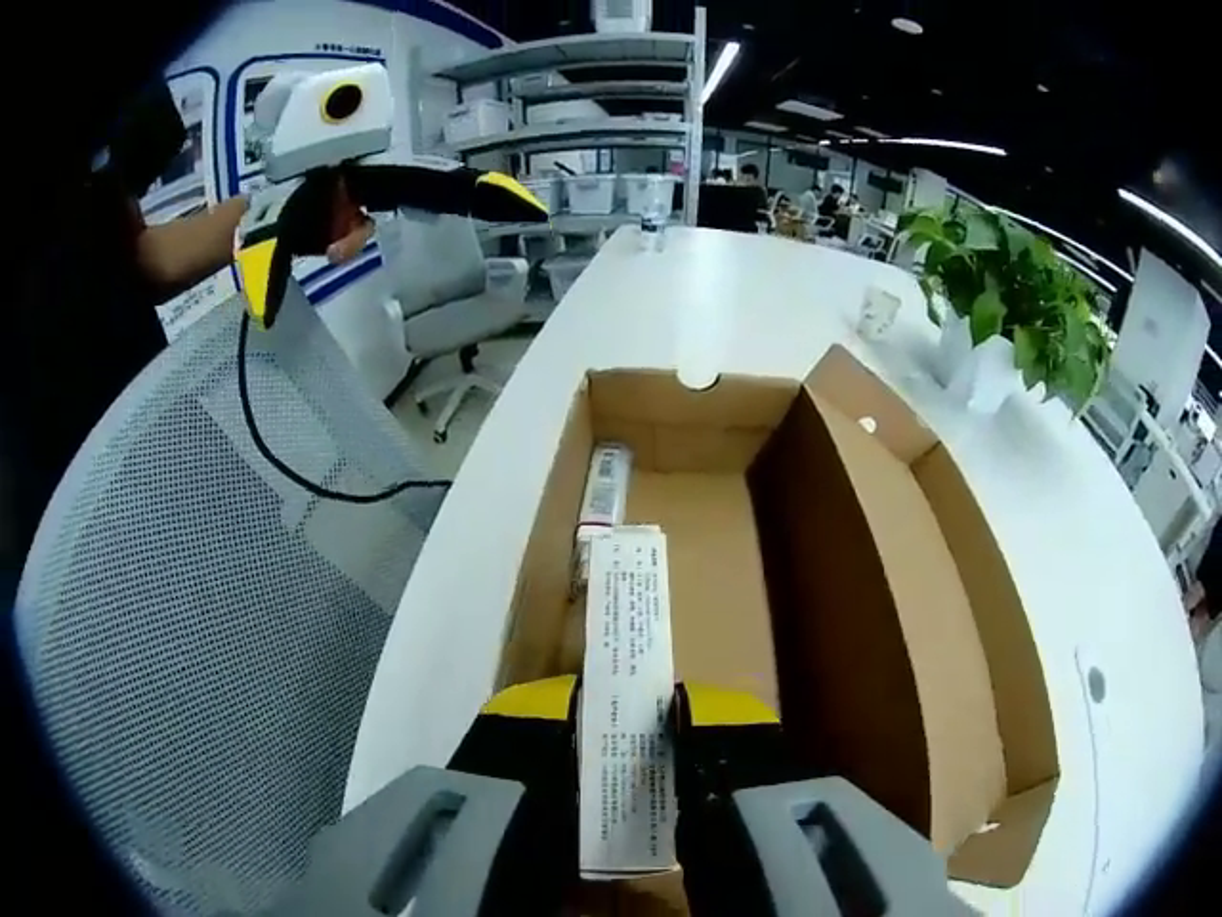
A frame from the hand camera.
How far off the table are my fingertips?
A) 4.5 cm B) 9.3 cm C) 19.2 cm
B)

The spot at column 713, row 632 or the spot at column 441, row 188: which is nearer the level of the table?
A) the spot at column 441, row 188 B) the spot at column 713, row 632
B)

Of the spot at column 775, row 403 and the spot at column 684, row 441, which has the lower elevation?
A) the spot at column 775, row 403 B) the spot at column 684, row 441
B)

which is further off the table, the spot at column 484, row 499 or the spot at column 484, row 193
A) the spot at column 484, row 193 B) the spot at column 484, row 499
A)

